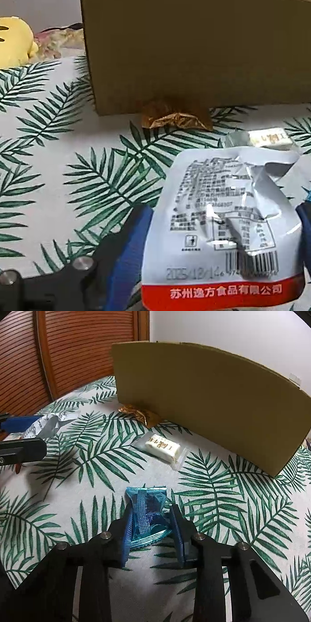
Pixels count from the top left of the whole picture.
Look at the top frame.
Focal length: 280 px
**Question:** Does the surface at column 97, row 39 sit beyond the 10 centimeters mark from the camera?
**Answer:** yes

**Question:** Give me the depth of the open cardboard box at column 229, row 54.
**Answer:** about 23.2 centimeters

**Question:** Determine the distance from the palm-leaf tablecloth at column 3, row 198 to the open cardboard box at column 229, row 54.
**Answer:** about 23.7 centimeters

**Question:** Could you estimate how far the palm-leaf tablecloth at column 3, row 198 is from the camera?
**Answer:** about 20.9 centimeters

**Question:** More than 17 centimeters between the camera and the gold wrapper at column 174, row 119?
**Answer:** yes

